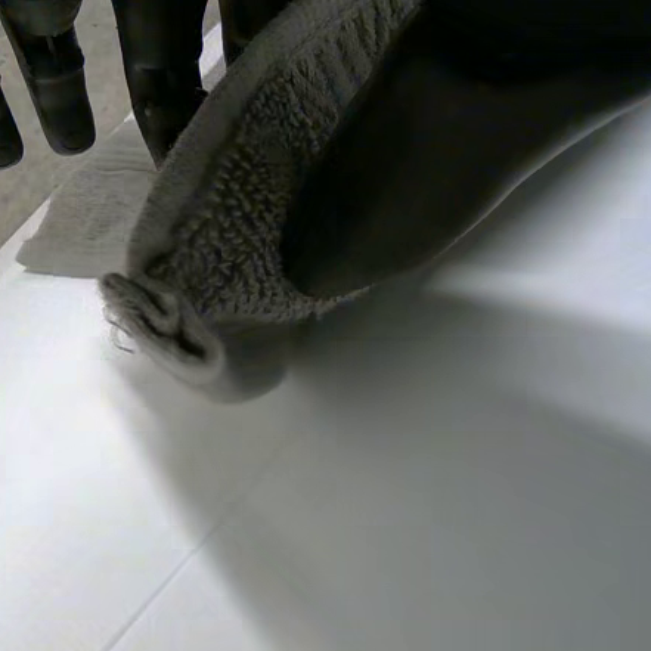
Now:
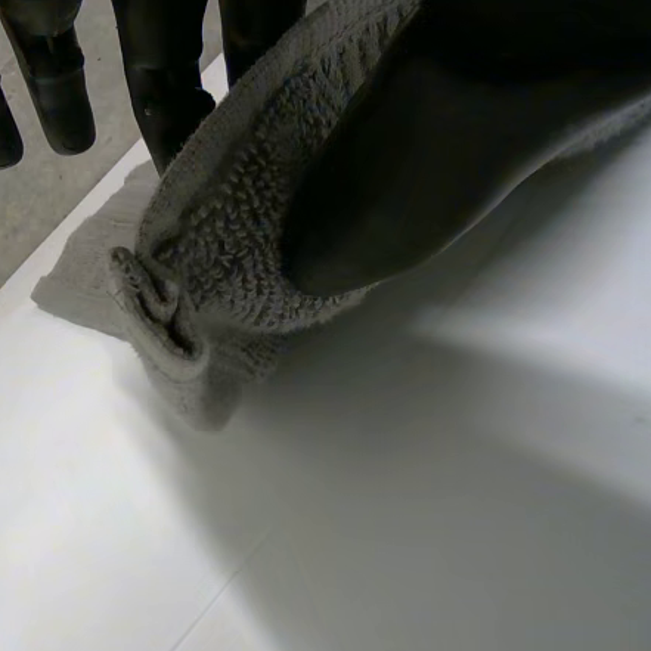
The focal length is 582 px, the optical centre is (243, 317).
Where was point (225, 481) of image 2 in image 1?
[203, 442]
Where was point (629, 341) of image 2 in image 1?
[649, 284]
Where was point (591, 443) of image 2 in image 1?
[604, 393]
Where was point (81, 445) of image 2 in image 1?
[59, 408]
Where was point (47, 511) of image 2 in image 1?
[21, 476]
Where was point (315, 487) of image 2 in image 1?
[298, 446]
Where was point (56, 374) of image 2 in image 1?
[38, 338]
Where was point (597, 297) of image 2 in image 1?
[613, 239]
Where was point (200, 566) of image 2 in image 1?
[172, 529]
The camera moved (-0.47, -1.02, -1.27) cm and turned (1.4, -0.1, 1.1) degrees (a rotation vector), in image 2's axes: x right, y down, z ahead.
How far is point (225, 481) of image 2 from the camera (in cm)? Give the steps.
In image 1: (203, 442)
Lens distortion: small
With the camera's turn undone = (203, 442) rotated by (-1.4, 0.1, -1.1) degrees = (206, 458)
Disparity in y = 458 − 481 = -23 px
Pixels from centre = 458 − 317 = 141 px
Depth = (focal length × move down − pixels from centre × move ahead) / disparity = (582 × (-1.02) − 141 × (-1.27)) / (-23) = (-593.64 − (-179.07)) / (-23) = -414.57 / (-23) = 18.0 cm
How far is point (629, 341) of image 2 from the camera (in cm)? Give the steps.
In image 1: (649, 284)
Lens distortion: small
With the camera's turn undone = (649, 284) rotated by (-1.4, 0.1, -1.1) degrees = (649, 290)
Disparity in y = 290 − 341 = -51 px
Pixels from centre = 290 − 317 = -27 px
Depth = (focal length × move down − pixels from centre × move ahead) / disparity = (582 × (-1.02) − (-27) × (-1.27)) / (-51) = (-593.64 − 34.29) / (-51) = -627.93 / (-51) = 12.3 cm
